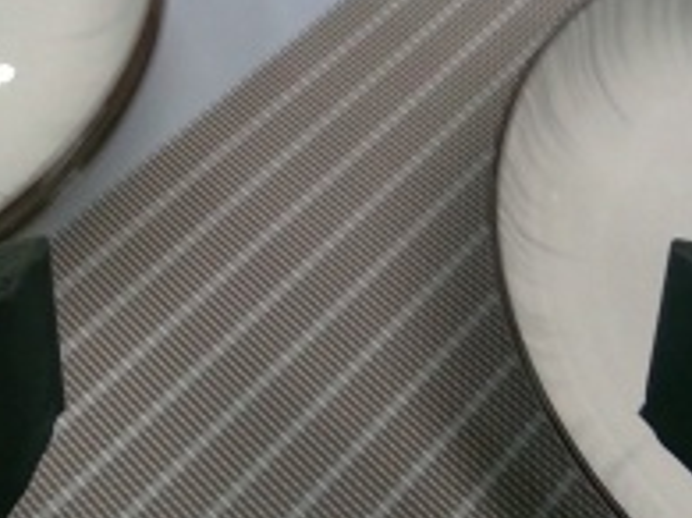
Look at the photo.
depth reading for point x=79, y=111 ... 178 mm
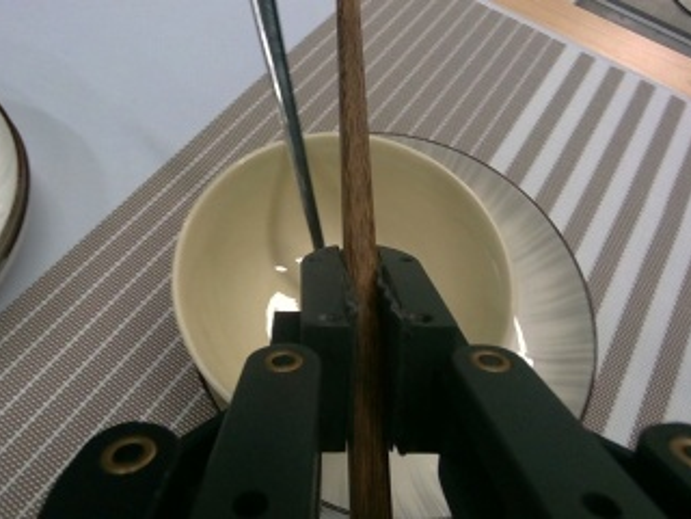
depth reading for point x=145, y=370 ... 211 mm
